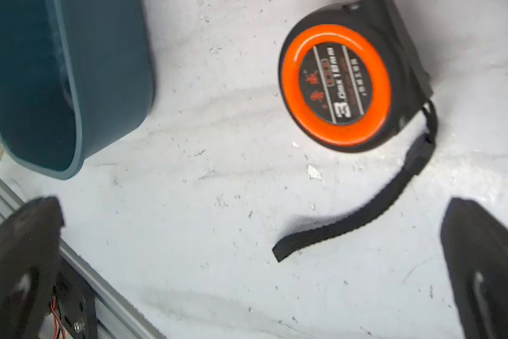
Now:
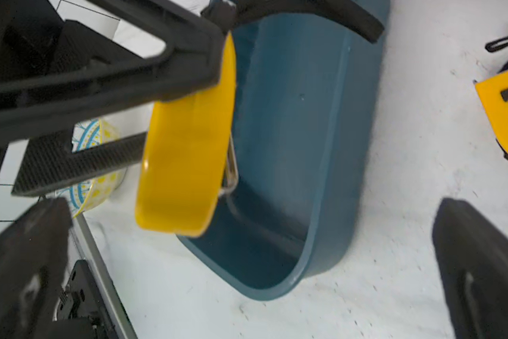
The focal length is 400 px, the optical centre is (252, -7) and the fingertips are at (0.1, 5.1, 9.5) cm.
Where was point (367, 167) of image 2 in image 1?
[146, 17]
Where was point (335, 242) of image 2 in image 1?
[124, 95]
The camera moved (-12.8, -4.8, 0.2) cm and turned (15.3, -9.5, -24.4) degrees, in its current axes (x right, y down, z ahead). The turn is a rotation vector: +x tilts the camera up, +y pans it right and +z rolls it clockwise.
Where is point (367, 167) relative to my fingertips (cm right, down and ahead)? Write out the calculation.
Same point in image 1: (146, 17)
Lens distortion: small
Corrected for the turn = (146, 17) rotated by (-15.3, 9.5, 24.4) degrees = (187, 89)
Disparity in x = 187 - 367 = -180 px
Pixels from centre = 187 - 252 = -65 px
Depth = (focal length × move right - pixels from centre × move ahead) / disparity = (400 × (-12.8) - (-65) × 0.2) / (-180) = (-5120 - (-13)) / (-180) = -5107 / (-180) = 28.4 cm
Right of the camera ≈ 8.2 cm
Down from the camera ≈ 11.5 cm
From the fingertips = (right, down, depth) - fingertips = (8.2, 11.5, 28.4) - (0.1, 5.1, 9.5) = (8.1, 6.4, 18.9) cm
Between the fingers? no
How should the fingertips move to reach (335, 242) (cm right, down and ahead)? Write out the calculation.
Same point in image 1: (124, 95)
Lens distortion: small
Corrected for the turn = (124, 95) rotated by (-15.3, 9.5, 24.4) degrees = (130, 155)
Disparity in x = 130 - 335 = -205 px
Pixels from centre = 130 - 252 = -122 px
Depth = (focal length × move right - pixels from centre × move ahead) / disparity = (400 × (-12.8) - (-122) × 0.2) / (-205) = (-5120 - (-24.4)) / (-205) = -5095.6 / (-205) = 24.9 cm
Right of the camera ≈ 5.2 cm
Down from the camera ≈ 14.4 cm
From the fingertips = (right, down, depth) - fingertips = (5.2, 14.4, 24.9) - (0.1, 5.1, 9.5) = (5.1, 9.3, 15.4) cm
Between the fingers? no
